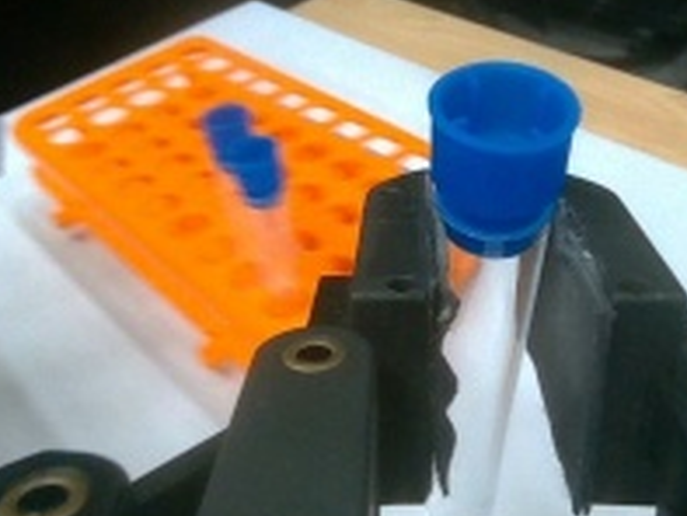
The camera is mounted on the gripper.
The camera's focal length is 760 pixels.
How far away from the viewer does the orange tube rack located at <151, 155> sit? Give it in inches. 14.3
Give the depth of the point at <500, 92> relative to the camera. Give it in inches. 2.7
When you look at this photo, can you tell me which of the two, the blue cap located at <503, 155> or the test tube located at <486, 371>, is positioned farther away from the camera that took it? test tube
